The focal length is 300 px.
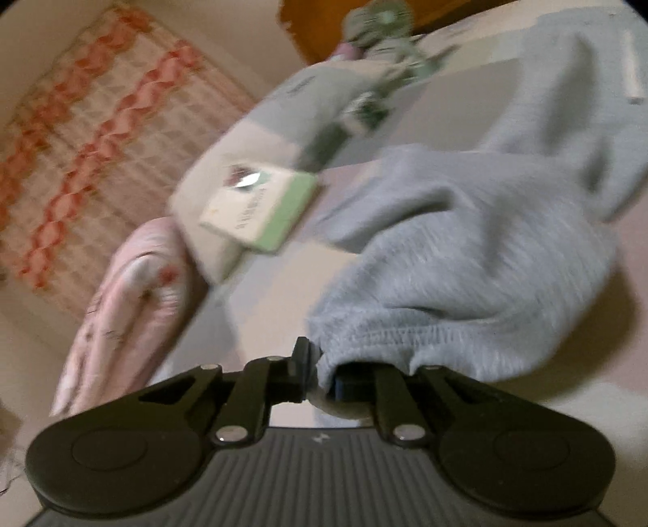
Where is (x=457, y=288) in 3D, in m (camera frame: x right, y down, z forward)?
(0.049, 0.006, 0.099)

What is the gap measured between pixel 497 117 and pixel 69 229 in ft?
8.234

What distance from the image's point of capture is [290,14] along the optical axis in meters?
1.136

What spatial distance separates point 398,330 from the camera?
0.106m

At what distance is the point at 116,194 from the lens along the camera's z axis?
1.798 meters

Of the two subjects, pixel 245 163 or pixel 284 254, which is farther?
pixel 245 163

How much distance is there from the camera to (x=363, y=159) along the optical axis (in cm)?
46.8

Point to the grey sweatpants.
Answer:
(465, 259)

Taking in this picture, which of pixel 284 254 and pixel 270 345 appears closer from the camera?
pixel 270 345

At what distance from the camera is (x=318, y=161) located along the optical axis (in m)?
0.601

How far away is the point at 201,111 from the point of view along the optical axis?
1.923 metres

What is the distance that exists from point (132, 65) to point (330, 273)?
2493 millimetres

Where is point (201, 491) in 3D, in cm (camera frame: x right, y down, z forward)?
(-2.0, 3.8, 3.9)

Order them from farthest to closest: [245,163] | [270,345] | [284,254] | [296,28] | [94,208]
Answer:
[94,208]
[296,28]
[245,163]
[284,254]
[270,345]

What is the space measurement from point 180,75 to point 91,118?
2.529 ft

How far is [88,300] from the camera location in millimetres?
1843

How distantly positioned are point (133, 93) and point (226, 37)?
2.771 feet

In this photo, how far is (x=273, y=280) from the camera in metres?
0.450
